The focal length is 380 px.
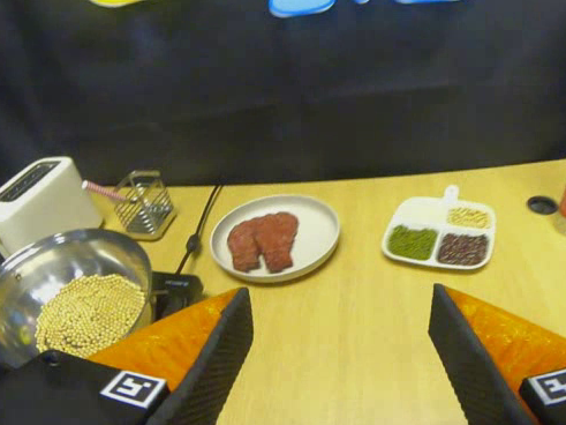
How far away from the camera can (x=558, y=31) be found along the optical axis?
457 mm

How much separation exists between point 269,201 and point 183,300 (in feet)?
0.900

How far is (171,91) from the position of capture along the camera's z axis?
0.679m

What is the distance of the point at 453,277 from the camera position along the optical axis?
461 millimetres

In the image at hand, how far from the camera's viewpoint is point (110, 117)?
739 millimetres

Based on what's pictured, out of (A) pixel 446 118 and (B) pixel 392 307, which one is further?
(A) pixel 446 118

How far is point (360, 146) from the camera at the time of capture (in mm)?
689

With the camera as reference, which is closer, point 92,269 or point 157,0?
point 92,269

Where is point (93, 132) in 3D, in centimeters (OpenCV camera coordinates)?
(-45.0, -18.6, 77.4)

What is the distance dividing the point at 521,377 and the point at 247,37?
0.660 meters

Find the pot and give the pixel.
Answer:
(30, 283)

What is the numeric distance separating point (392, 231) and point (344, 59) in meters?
0.343

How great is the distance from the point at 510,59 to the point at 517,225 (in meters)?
0.341

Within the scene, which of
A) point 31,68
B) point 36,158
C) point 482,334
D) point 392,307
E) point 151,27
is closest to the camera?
point 482,334

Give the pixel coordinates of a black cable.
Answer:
[193,245]

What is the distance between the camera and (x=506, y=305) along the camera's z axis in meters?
0.395

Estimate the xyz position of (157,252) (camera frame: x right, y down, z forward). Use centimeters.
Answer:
(-21.9, 8.5, 62.3)

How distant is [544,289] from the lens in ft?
1.285

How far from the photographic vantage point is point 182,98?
2.249ft
